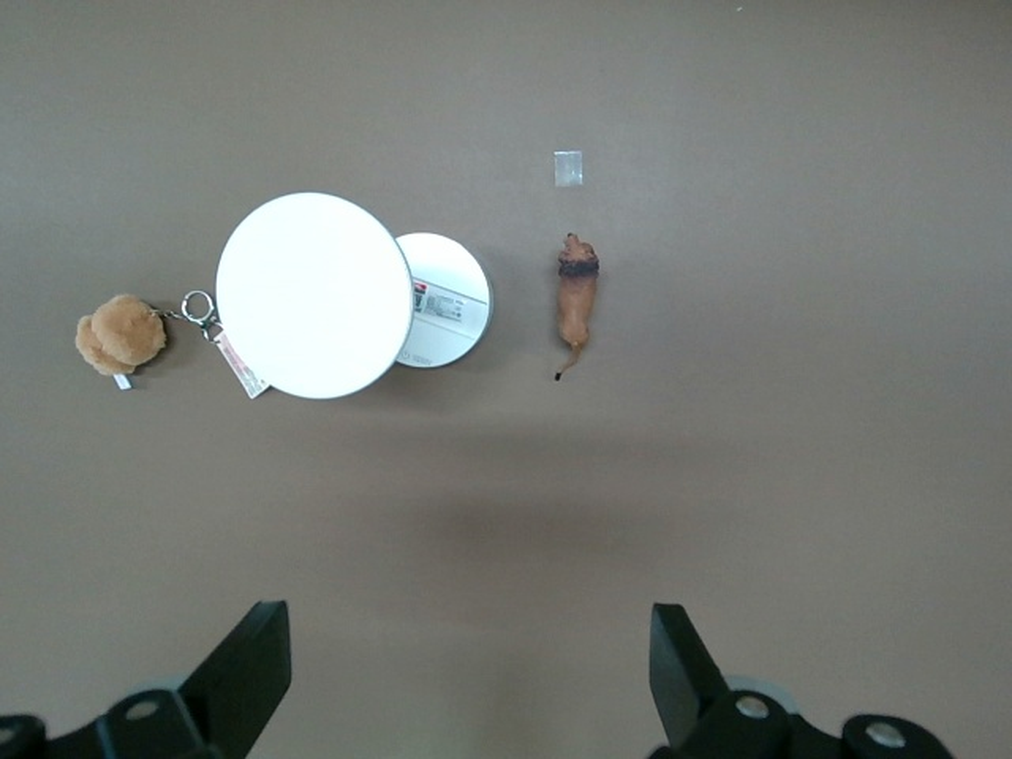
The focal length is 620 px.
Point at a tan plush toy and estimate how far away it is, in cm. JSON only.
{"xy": [120, 336], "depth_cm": 54.8}
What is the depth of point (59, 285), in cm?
58.6
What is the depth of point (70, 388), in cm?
60.1
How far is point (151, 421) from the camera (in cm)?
60.1
